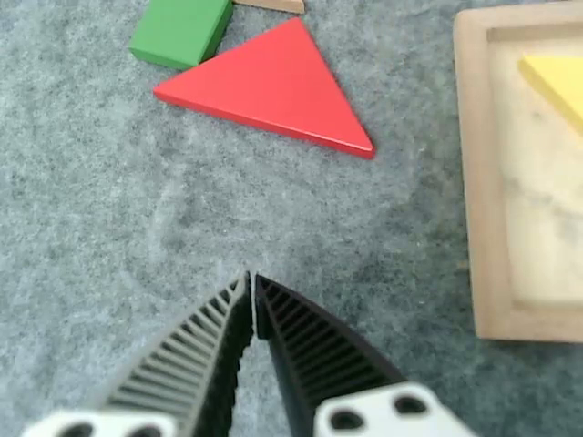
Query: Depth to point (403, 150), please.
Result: 15.0cm
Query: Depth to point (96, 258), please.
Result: 15.9cm
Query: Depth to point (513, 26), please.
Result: 14.5cm
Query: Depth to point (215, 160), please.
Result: 16.0cm
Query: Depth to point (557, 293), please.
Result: 13.3cm
